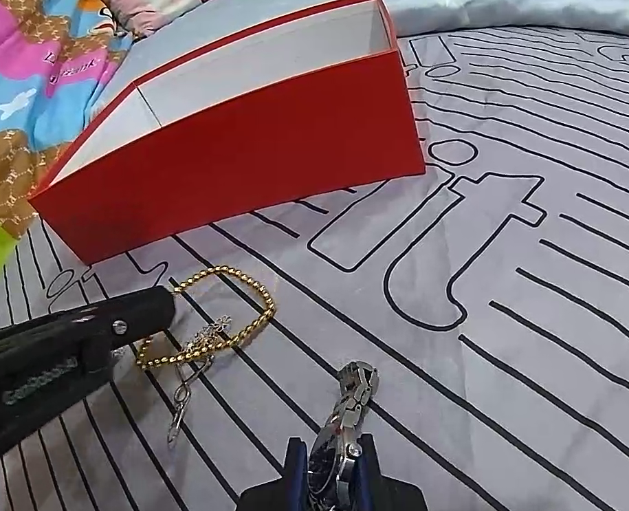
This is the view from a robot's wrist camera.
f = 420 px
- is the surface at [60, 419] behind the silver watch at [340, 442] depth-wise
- Yes.
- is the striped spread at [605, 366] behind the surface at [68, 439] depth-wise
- No.
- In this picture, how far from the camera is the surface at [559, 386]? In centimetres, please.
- 11.3 cm.
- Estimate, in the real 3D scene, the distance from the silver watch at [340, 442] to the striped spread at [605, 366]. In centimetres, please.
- 8.9 cm.
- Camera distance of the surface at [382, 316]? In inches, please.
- 6.1 in.
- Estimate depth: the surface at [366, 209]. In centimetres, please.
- 19.8 cm.
